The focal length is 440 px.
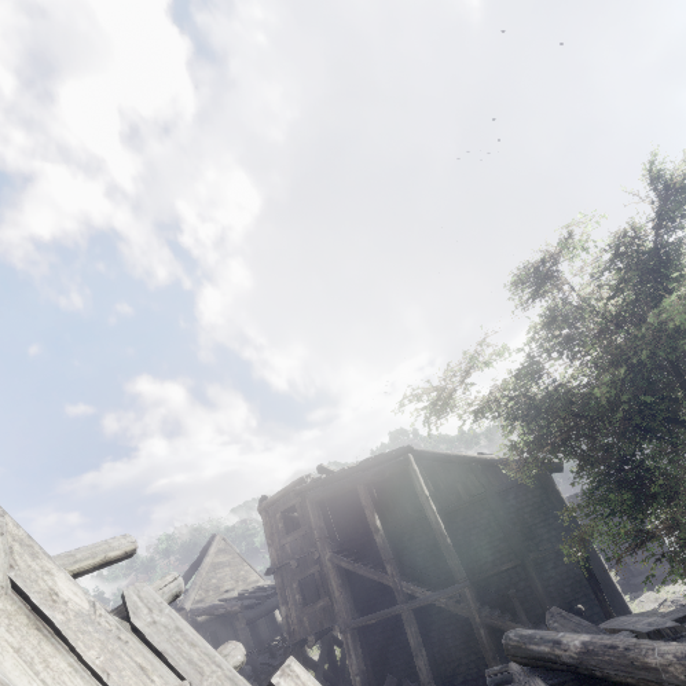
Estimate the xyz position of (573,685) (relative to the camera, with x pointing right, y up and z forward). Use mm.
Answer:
(2678, -4000, 4658)

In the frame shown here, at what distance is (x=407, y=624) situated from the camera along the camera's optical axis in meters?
15.0

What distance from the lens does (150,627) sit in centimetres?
306

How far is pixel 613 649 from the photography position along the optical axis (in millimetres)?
4324

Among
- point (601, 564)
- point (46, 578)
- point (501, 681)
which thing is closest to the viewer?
point (46, 578)

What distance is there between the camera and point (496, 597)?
16566 millimetres

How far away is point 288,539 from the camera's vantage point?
695 inches

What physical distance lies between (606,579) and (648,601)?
26.3 feet

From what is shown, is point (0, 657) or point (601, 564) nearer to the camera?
point (0, 657)

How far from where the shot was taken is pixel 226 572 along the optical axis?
22.5 m

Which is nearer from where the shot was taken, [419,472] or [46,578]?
[46,578]

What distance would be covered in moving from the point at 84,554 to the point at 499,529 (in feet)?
58.3

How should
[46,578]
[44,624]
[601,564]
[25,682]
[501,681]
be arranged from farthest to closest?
[601,564] → [501,681] → [46,578] → [44,624] → [25,682]

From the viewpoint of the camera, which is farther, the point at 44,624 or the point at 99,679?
the point at 44,624

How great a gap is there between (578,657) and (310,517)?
46.7 feet

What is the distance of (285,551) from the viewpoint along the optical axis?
17509 millimetres

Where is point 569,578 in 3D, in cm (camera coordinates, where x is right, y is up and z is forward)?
(894, -939, 1622)

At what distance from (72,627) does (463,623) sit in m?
17.9

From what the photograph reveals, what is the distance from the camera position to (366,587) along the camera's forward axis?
1793cm

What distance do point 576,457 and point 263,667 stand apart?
1572 cm

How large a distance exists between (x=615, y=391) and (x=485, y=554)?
1172 centimetres

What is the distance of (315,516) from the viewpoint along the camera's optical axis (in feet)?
57.8

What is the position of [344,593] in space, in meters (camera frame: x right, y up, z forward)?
(0.08, -9.85, 16.19)
